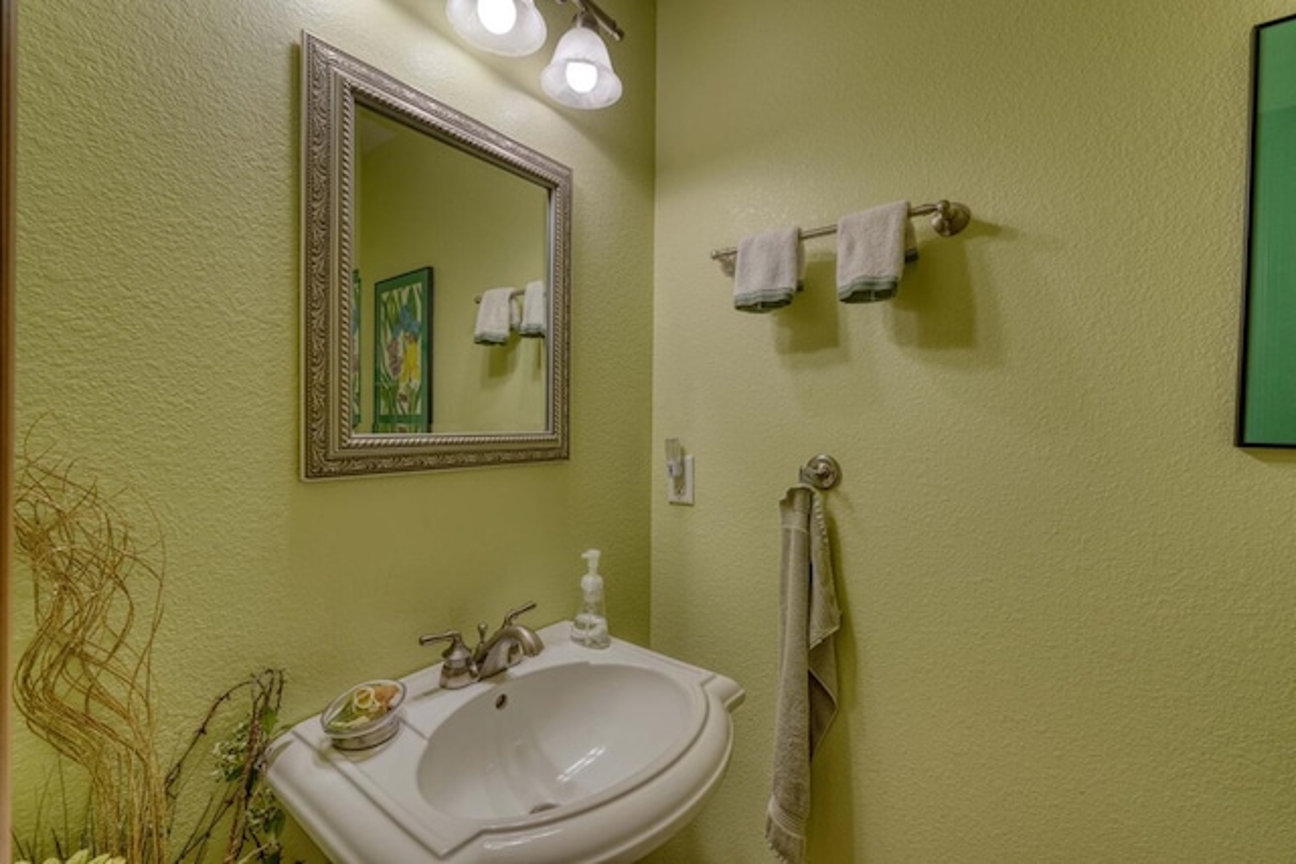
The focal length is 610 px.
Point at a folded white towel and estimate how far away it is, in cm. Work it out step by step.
Pixel: (873, 251)
Opposite edges: (849, 302), (898, 201)
Apparent size = √((898 - 849)² + (302 - 201)²) = 112 px
Actual size ≈ 20.3 cm
Depth = focal length · actual size / apparent size = 610 · 20.3 / 112 = 110.6 cm
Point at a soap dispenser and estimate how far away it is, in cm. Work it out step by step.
Pixel: (592, 608)
Opposite edges: (590, 646), (592, 549)
Apparent size = √((592 - 590)² + (646 - 549)²) = 97 px
Actual size ≈ 20.1 cm
Depth = focal length · actual size / apparent size = 610 · 20.1 / 97 = 126.4 cm
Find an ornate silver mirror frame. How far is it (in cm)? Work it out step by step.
Pixel: (335, 274)
Opposite edges: (363, 63), (432, 468)
Apparent size = √((432 - 363)² + (468 - 63)²) = 411 px
Actual size ≈ 64.5 cm
Depth = focal length · actual size / apparent size = 610 · 64.5 / 411 = 95.7 cm
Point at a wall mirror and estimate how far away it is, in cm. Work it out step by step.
Pixel: (424, 282)
Opposite edges: (387, 75), (460, 464)
Apparent size = √((460 - 387)² + (464 - 75)²) = 396 px
Actual size ≈ 69.6 cm
Depth = focal length · actual size / apparent size = 610 · 69.6 / 396 = 107.2 cm
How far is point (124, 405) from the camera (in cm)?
80.1
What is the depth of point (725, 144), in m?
1.405
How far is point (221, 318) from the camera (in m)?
0.871
